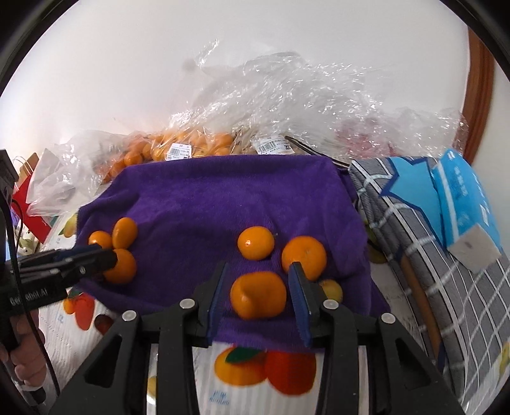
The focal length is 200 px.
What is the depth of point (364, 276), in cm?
13.5
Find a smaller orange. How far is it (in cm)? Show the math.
Location: (255, 241)
Edge pixels: (240, 251), (272, 235)
Span in pixels = sqrt((272 - 240)^2 + (251 - 235)^2) = 36 px
Physical span ≈ 3.3 cm
Depth = focal length * physical span / span in pixels = 200 * 3.3 / 36 = 18.3 cm
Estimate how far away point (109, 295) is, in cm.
13.2
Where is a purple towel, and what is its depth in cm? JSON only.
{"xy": [190, 209], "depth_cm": 24.0}
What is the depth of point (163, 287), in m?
0.173
